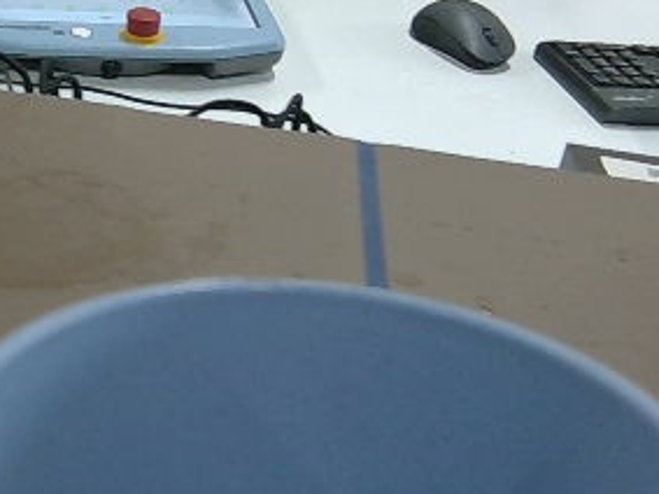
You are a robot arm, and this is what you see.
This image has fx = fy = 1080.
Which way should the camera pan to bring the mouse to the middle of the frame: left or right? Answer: right
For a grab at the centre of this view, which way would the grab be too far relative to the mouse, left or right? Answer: left
